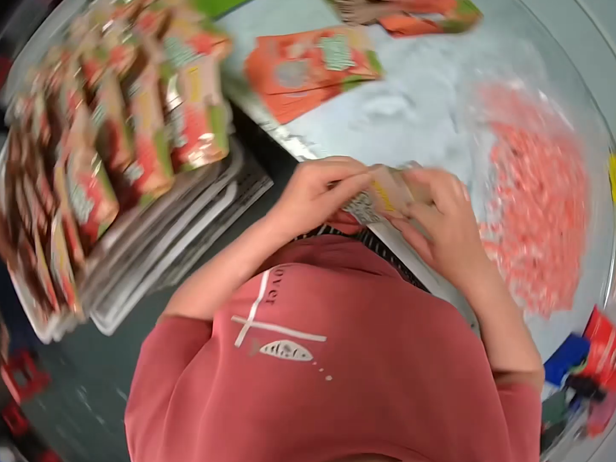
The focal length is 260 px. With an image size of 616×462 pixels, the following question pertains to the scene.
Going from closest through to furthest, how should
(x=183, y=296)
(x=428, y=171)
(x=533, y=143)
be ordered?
(x=428, y=171) < (x=183, y=296) < (x=533, y=143)

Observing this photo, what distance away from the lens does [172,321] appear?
0.946ft

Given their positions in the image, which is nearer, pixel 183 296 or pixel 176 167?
pixel 176 167

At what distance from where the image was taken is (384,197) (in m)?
0.295

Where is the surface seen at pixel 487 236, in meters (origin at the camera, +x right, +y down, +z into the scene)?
(0.383, 0.007, 0.468)

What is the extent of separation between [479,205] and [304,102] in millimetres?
414

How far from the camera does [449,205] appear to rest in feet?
0.807

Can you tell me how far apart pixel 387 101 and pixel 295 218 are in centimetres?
34.1

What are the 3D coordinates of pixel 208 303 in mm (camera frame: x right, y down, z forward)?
(-125, 86, 299)

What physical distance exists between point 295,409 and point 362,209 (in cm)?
25.6

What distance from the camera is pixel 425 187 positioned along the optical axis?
0.257 m

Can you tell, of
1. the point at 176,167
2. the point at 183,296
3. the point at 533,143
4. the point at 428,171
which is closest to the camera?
the point at 428,171

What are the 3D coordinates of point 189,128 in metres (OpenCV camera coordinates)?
(-0.147, -0.125, 0.279)

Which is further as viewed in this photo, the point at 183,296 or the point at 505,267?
the point at 505,267

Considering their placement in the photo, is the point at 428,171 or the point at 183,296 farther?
the point at 183,296

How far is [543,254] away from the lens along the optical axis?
0.421 metres

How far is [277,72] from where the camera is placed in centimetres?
44.5

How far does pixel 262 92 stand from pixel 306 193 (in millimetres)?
291

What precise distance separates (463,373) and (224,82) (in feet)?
1.967

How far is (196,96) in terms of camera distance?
0.276 meters

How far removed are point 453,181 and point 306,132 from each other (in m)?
0.295

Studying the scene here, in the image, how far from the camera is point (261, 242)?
0.974ft

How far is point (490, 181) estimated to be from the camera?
0.469m
